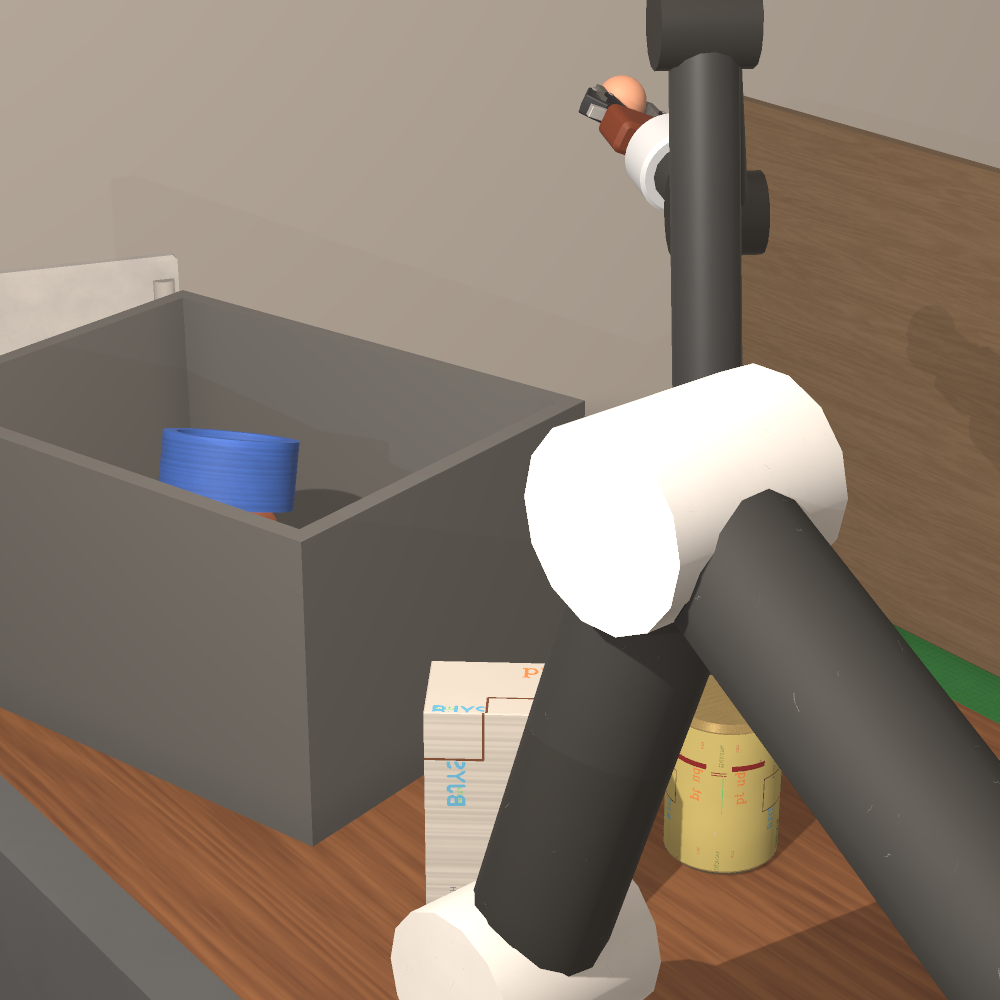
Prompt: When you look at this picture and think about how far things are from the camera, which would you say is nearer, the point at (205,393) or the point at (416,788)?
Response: point at (416,788)

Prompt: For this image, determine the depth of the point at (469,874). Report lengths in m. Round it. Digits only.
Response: 1.3

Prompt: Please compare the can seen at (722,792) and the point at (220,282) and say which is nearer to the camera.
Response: can seen at (722,792)

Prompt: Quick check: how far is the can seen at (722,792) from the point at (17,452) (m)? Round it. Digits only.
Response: 0.5

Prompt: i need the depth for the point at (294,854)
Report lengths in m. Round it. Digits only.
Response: 1.5

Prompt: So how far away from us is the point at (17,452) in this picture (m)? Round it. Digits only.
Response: 1.5

